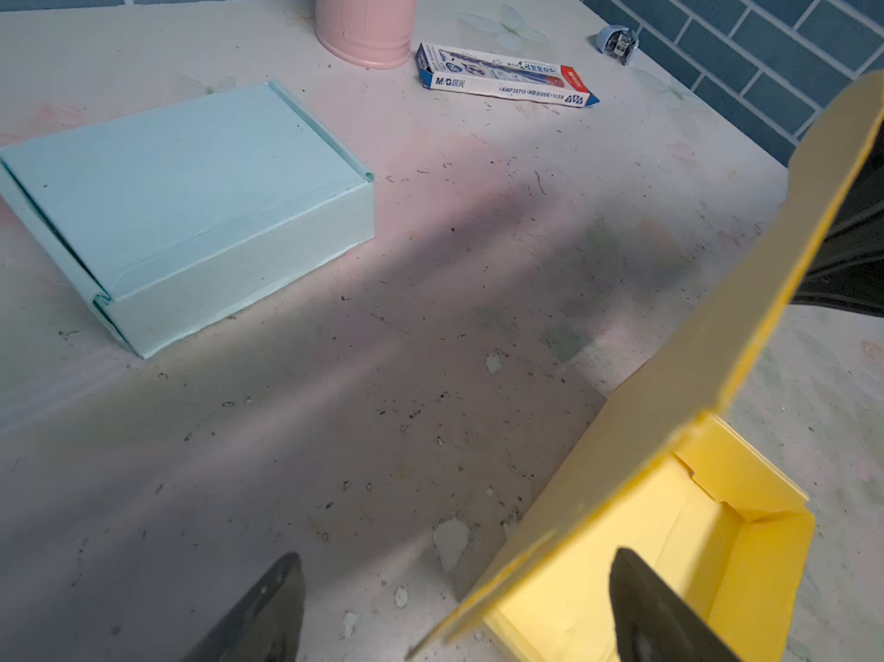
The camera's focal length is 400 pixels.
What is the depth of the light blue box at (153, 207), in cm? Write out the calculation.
Real size ≈ 15.5 cm
Edge pixels: (53, 259), (319, 122)
Size in pixels = √((319 − 53)² + (259 − 122)²) = 299 px
Depth = focal length × real size ÷ size in pixels = 400 × 15.5 ÷ 299 = 20.7 cm
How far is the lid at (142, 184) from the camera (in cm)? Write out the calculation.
Real size ≈ 14.6 cm
Edge pixels: (52, 227), (302, 110)
Size in pixels = √((302 − 52)² + (227 − 110)²) = 276 px
Depth = focal length × real size ÷ size in pixels = 400 × 14.6 ÷ 276 = 21.2 cm
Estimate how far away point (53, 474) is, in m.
0.172
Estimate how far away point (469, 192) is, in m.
0.334
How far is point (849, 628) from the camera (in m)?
0.236
